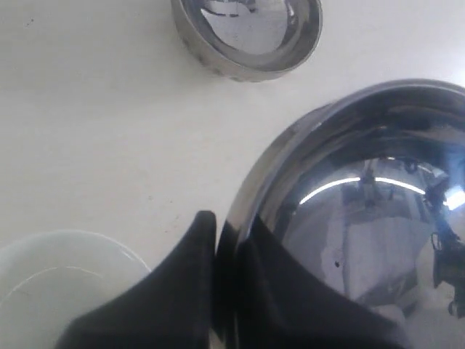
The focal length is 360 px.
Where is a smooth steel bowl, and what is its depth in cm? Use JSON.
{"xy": [249, 40], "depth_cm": 37.3}
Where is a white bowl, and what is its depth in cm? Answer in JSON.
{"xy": [59, 274], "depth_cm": 25.8}
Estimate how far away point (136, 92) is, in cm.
31.6
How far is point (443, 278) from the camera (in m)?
0.16
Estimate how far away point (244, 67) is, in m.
0.30
